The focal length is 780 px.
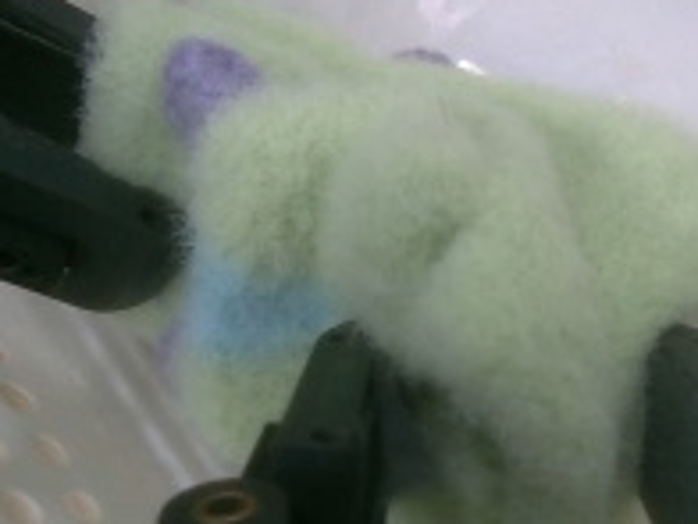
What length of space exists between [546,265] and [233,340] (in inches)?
1.62

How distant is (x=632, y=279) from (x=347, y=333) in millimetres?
34

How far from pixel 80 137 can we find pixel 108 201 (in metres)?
0.018

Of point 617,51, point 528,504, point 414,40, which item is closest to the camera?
point 528,504

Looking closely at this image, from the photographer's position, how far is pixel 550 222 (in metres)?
0.082

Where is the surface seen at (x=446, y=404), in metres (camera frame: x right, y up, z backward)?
(0.011, -0.016, -0.084)

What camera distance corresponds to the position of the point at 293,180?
9.1 cm

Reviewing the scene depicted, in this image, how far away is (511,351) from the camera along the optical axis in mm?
78

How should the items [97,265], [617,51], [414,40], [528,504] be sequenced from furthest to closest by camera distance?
1. [414,40]
2. [617,51]
3. [97,265]
4. [528,504]

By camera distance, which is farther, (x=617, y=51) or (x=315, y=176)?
(x=617, y=51)

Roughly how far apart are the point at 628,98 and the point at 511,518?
4.28 inches

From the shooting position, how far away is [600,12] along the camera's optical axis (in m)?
0.169

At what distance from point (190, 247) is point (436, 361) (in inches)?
1.45

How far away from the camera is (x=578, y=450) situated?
80 millimetres

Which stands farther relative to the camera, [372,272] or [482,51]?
[482,51]

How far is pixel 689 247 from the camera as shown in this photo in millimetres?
87

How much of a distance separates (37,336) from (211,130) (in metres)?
0.124

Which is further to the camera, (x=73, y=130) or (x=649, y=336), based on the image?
(x=73, y=130)

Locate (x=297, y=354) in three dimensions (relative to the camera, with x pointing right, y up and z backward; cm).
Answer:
(-0.6, -1.2, -9.9)

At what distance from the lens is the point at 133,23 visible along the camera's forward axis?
0.341 feet

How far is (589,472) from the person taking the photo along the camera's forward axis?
0.264ft

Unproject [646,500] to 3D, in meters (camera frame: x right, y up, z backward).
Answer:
(0.035, -0.028, -0.085)

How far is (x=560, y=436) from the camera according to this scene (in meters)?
0.079
